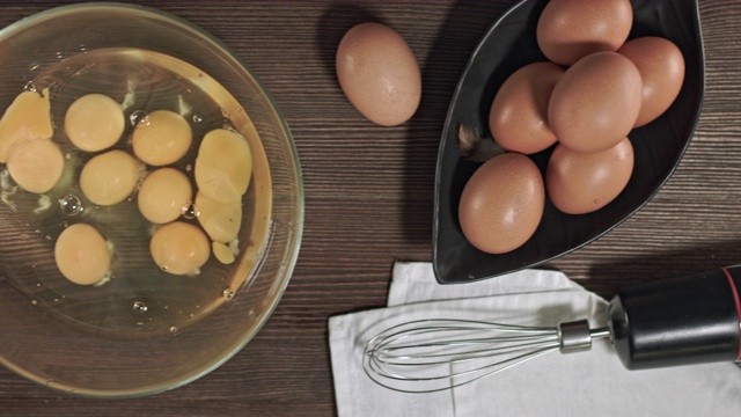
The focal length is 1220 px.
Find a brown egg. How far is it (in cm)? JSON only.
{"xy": [379, 73], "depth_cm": 66.5}
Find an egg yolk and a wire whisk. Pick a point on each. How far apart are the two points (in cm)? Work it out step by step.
Egg yolk: pixel (224, 166), depth ≈ 67.5 cm
Wire whisk: pixel (463, 351), depth ≈ 71.4 cm
Difference across the image ≈ 17.3 cm
Depth difference = 71.4 - 67.5 = 3.9 cm
Distance = √(difference across the image² + depth difference²) = √(17.3² + 3.9²) = 17.7 cm
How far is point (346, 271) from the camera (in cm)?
71.3
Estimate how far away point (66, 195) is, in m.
0.68
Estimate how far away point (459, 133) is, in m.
0.68
